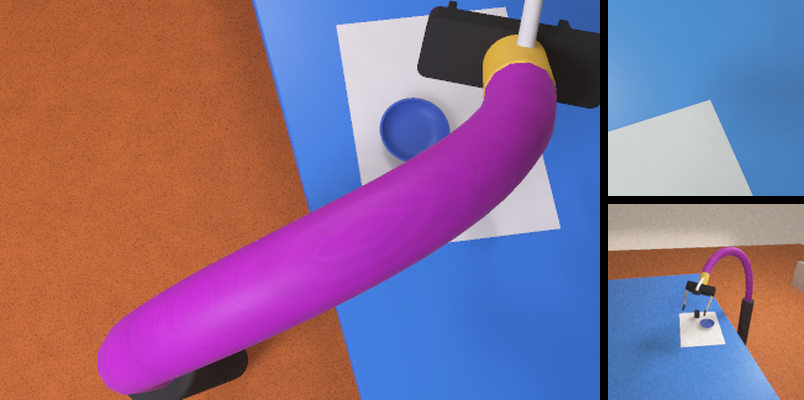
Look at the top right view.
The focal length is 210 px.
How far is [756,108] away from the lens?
0.944ft

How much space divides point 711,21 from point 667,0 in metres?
0.09

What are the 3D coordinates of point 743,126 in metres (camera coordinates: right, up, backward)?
(0.048, -0.037, -0.274)

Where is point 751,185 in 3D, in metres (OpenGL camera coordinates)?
(0.053, -0.101, -0.243)

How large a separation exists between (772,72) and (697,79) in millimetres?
115

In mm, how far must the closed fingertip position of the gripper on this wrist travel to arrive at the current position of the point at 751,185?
164

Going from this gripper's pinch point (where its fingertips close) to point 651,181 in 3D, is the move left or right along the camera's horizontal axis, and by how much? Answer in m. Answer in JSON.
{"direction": "left", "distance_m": 0.056}

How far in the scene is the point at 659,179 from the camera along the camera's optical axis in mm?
231

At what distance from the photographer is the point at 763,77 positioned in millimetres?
312

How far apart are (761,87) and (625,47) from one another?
8.10 inches

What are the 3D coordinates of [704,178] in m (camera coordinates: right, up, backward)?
(-0.001, -0.092, -0.238)

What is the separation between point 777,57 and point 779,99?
0.08m

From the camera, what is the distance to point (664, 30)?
12.82 inches

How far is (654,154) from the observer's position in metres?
0.24

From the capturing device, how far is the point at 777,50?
1.113 ft

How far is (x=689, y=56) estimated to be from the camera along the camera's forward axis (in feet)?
1.02

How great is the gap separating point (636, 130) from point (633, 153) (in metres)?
0.03

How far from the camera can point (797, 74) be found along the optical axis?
323 millimetres

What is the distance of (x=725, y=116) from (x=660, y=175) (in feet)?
0.36

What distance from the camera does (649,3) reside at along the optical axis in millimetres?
347
